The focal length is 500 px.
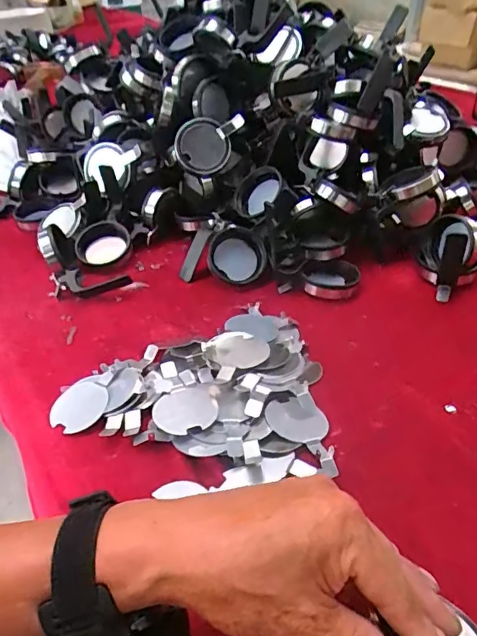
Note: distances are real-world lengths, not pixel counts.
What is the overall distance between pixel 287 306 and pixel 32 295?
30.7 centimetres

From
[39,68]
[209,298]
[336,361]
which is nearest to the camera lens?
[336,361]

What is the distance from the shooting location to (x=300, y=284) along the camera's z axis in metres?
0.615

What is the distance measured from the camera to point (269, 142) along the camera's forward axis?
0.692 metres

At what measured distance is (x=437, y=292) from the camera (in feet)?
1.968

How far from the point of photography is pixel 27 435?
452 mm

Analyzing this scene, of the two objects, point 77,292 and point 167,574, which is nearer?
point 167,574

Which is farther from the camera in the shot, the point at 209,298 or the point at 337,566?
the point at 209,298

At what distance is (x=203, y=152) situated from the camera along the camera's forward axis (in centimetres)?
65.9

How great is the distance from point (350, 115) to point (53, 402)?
507mm

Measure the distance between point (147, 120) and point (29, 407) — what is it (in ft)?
1.672

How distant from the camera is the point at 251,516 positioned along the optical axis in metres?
0.252

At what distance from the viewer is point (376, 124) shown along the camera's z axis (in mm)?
659

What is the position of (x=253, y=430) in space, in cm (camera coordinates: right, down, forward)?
(1.3, 9.6, 43.0)

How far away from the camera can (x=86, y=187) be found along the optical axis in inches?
27.41

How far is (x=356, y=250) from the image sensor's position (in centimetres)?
63.6

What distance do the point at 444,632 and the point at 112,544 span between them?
0.599ft

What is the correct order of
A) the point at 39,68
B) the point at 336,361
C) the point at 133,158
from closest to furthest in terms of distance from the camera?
the point at 336,361
the point at 133,158
the point at 39,68

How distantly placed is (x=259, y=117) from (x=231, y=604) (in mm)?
605

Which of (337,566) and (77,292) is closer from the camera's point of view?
(337,566)

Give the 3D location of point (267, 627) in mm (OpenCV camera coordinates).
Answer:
(14, 145, 235)

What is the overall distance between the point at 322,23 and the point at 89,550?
71.6 cm

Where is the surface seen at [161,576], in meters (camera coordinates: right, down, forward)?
(-0.036, 0.120, 0.233)
